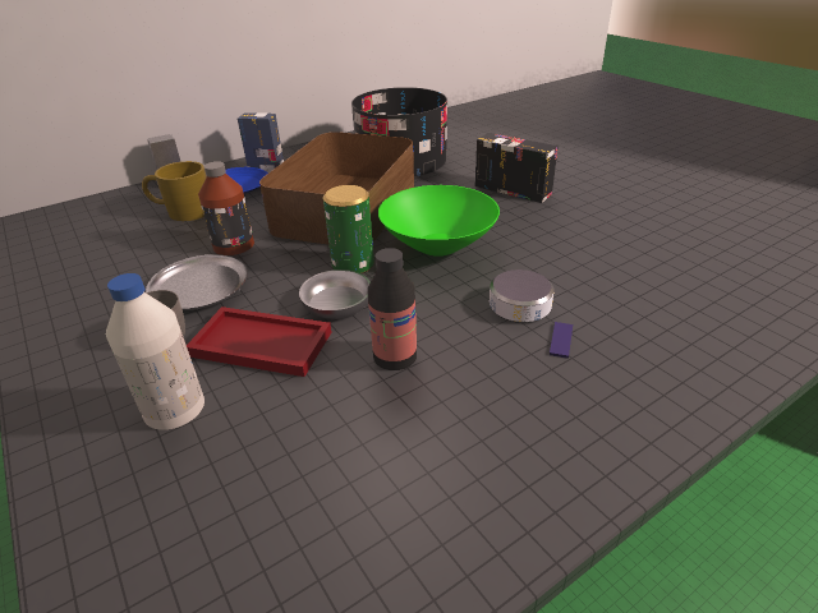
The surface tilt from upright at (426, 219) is 49 deg.
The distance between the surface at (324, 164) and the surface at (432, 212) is 30.8 cm.
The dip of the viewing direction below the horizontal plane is 36 deg.
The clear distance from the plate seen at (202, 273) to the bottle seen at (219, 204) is 2.0 cm.
